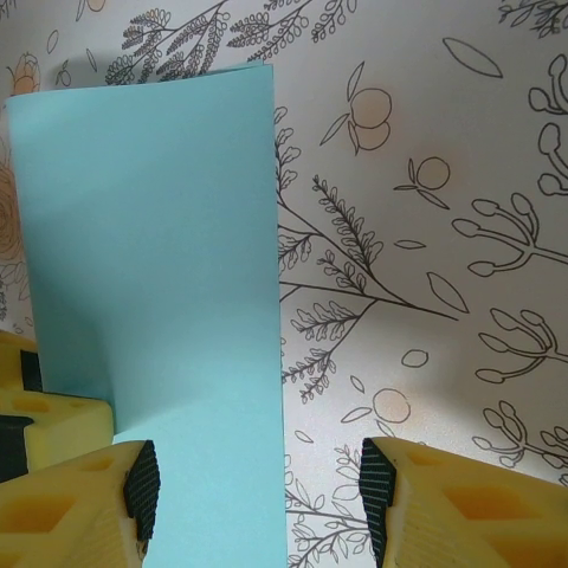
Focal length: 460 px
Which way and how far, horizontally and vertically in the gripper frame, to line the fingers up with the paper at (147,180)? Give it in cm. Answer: Left 3.2 cm; up 4.2 cm
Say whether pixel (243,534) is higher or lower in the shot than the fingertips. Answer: Lower
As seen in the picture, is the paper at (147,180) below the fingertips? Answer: No
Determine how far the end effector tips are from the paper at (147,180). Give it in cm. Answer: About 8.5 cm
